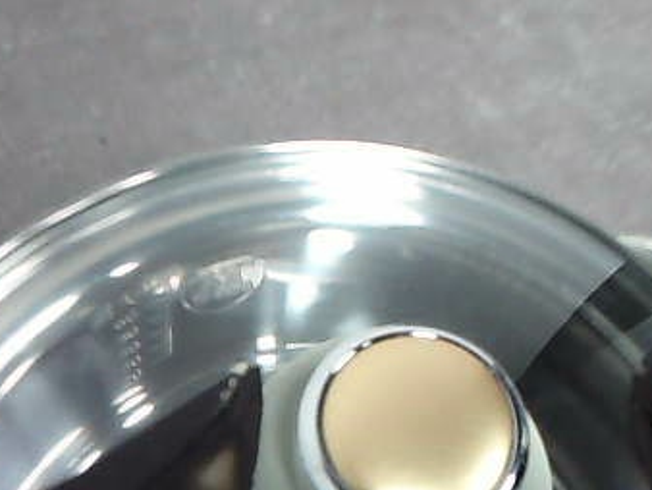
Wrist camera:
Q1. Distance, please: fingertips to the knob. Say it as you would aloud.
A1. Four centimetres.

